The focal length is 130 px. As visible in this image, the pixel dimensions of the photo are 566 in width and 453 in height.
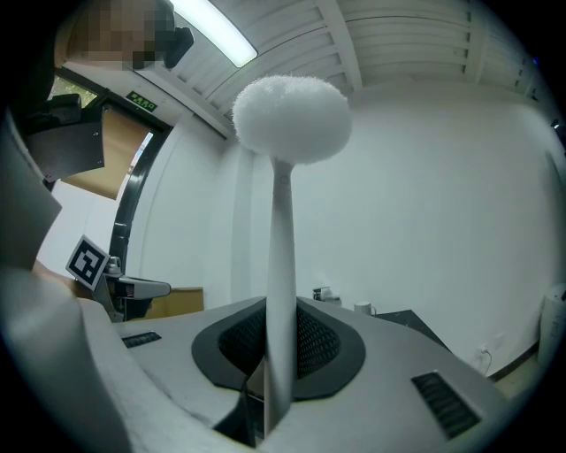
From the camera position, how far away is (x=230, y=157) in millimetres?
1354

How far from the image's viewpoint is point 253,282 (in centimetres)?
105.5

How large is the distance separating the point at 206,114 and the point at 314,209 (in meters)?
1.775

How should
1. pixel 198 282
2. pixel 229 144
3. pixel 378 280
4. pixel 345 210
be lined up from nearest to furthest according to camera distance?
pixel 378 280 < pixel 345 210 < pixel 198 282 < pixel 229 144

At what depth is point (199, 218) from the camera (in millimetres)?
1175

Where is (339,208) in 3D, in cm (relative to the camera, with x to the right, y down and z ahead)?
(36.6, -11.6, 84.0)

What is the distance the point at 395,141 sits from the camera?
70.0 cm

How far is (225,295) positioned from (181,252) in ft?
1.711

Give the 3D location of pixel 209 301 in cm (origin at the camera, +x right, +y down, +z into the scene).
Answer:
(-64.6, 65.4, 98.2)

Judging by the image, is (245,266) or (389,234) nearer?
(389,234)

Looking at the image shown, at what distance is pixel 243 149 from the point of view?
1320 mm

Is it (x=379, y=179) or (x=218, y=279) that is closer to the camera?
(x=379, y=179)

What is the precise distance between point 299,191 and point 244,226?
55.2 cm

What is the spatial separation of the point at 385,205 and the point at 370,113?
86.0 cm

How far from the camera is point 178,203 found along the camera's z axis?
1014mm

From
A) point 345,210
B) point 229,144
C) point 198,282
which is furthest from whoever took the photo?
point 229,144

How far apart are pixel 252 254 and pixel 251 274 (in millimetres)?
174

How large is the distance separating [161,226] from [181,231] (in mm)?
179

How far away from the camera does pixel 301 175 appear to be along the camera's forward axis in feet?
3.426

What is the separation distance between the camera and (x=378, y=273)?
645mm

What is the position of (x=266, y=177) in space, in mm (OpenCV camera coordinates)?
(-164, -466, 1236)

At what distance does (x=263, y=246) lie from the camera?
1.078 meters

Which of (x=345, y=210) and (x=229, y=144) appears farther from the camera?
(x=229, y=144)
